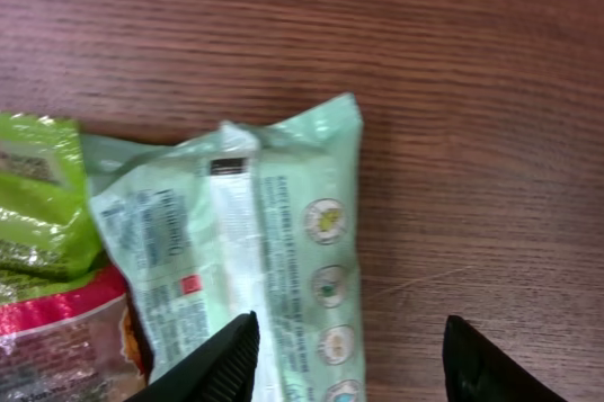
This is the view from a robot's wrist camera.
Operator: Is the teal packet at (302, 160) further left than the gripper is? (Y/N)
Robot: Y
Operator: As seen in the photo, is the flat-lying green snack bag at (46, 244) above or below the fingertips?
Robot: Above
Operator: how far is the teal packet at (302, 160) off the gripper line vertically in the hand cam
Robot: 0.04 m up
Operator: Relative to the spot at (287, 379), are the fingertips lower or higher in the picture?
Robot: Higher
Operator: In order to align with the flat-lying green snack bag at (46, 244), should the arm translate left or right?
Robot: Left
